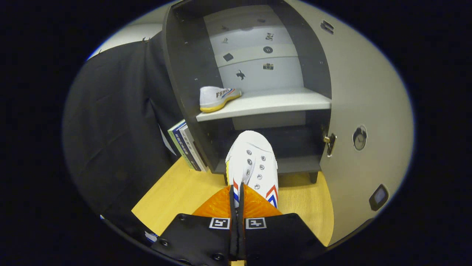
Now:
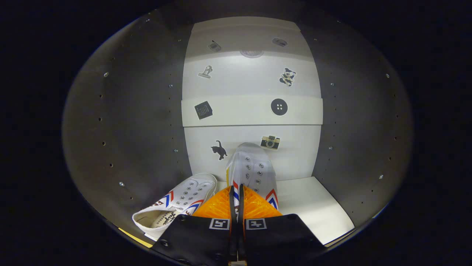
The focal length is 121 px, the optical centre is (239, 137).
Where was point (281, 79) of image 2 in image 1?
[266, 38]
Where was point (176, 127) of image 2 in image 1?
[214, 68]
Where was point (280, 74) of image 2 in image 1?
[265, 35]
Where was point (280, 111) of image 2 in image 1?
[269, 51]
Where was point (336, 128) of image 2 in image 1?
[301, 55]
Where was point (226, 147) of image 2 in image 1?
[244, 72]
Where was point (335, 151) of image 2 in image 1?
[304, 66]
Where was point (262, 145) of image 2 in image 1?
[264, 68]
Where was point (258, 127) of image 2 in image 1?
[259, 60]
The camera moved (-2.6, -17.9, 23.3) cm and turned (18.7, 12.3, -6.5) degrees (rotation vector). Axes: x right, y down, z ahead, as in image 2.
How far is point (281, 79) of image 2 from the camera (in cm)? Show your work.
In image 1: (266, 38)
Lens distortion: too large to triangulate
Estimated depth ≈ 23.7 cm
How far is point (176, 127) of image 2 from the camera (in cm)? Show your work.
In image 1: (214, 68)
Lens distortion: too large to triangulate
Estimated depth ≈ 24.1 cm
